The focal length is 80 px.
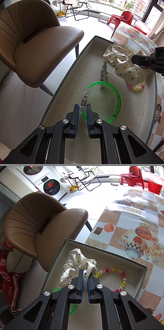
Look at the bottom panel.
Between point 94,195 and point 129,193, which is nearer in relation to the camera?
point 129,193

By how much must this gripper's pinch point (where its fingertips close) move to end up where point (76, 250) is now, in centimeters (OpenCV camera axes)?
(-1.6, -3.9, 2.0)

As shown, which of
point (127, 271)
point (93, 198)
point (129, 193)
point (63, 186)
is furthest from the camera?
point (63, 186)

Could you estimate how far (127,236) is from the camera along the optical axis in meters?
0.179

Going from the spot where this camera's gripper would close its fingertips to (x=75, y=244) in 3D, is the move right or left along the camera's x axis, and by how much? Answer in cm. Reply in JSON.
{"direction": "left", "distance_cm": 2.1}

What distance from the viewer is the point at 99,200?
3.685 ft

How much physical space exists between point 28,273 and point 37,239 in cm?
105.1

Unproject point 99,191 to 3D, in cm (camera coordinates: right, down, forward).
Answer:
(35.1, -116.3, 125.0)

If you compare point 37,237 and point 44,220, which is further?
point 44,220

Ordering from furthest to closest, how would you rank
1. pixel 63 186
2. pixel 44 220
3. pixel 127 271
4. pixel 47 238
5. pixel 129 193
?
pixel 63 186 → pixel 44 220 → pixel 47 238 → pixel 129 193 → pixel 127 271

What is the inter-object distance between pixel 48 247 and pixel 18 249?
256 mm

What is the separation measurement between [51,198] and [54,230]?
0.284 m

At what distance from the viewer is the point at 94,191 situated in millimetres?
1323

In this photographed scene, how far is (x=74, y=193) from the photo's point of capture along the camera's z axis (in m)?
1.653

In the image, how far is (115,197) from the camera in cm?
24.8

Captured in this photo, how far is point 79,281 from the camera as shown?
0.279 feet

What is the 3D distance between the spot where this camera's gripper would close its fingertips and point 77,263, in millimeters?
22

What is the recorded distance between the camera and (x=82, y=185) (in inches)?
66.17

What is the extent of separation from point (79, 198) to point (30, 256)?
1.484m

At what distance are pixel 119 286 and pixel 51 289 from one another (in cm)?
19.6

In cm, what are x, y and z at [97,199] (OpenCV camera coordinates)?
(27.8, -87.9, 116.5)

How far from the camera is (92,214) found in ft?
3.488

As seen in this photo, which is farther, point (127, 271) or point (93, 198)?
point (93, 198)

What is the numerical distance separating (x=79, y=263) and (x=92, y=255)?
64 millimetres

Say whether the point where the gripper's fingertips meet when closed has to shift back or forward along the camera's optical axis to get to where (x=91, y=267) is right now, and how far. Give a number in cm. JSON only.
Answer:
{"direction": "back", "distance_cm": 2.6}

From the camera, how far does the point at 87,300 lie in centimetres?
15.3

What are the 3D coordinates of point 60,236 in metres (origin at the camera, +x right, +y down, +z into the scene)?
(-0.133, -0.071, 0.466)
